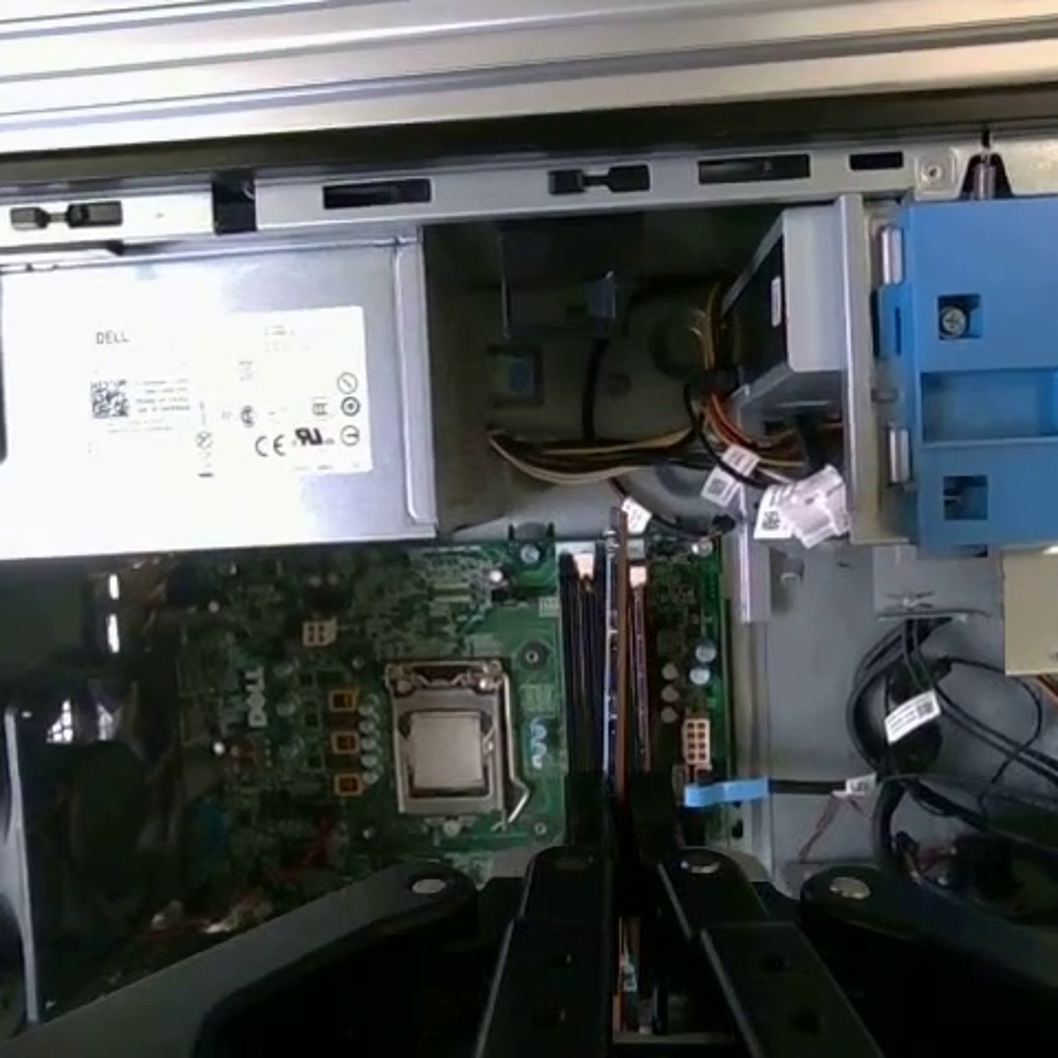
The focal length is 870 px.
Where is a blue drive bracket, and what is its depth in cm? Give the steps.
Position in the image: (979, 318)
Edges: (975, 202), (983, 546)
Apparent size = √((983 - 975)² + (546 - 202)²) = 344 px
True size ≈ 8.2 cm
Depth = focal length · true size / apparent size = 870 · 8.2 / 344 = 20.7 cm
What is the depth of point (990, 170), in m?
0.206
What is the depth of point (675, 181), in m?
0.211
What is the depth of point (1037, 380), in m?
0.211
